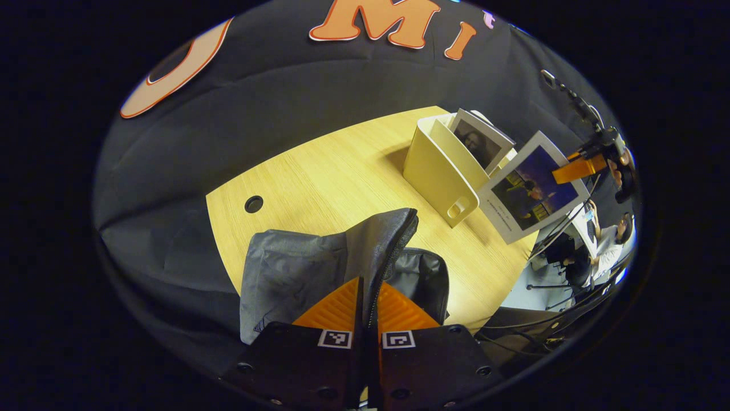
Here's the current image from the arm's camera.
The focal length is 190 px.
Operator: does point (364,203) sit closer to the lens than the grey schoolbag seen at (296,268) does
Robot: nope
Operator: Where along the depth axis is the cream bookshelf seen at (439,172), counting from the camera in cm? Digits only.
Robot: 36.7
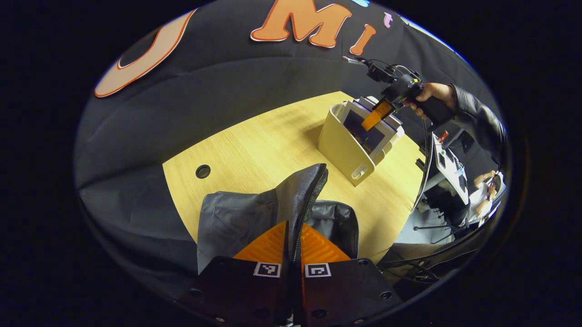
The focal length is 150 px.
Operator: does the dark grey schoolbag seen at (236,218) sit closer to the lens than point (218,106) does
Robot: yep
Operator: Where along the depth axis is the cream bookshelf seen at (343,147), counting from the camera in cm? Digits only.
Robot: 41.9
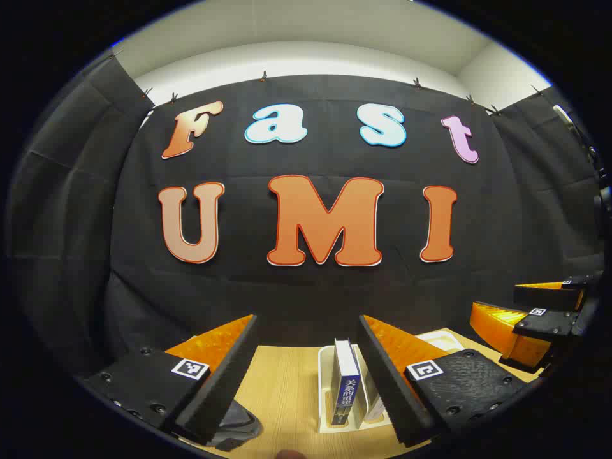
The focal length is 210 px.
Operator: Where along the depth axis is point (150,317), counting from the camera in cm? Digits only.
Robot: 65.7
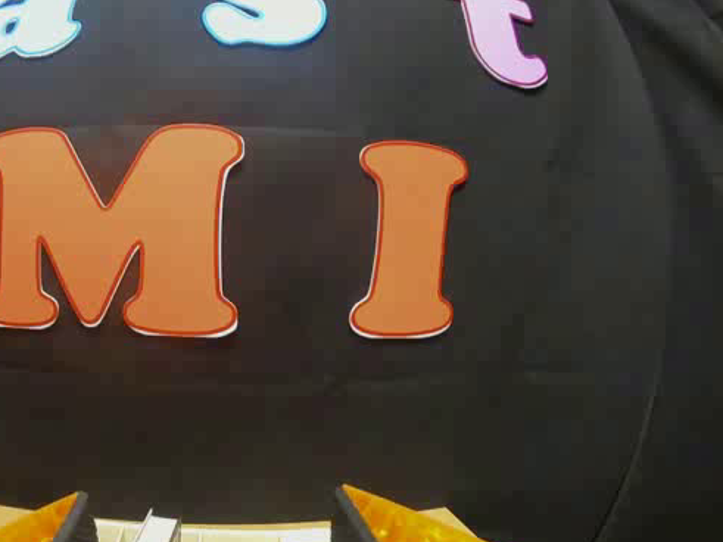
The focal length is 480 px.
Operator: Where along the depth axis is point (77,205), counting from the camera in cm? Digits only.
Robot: 55.0
